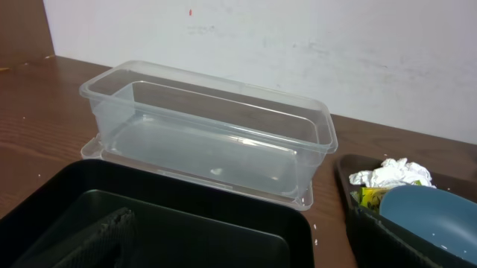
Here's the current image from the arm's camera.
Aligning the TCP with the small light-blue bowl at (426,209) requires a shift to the right.
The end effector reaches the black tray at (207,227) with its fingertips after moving 3.7 cm left, 14.5 cm down and 13.1 cm forward.
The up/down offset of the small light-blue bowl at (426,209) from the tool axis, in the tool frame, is 16.0 cm down.
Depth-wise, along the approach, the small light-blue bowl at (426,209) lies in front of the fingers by 17.4 cm.
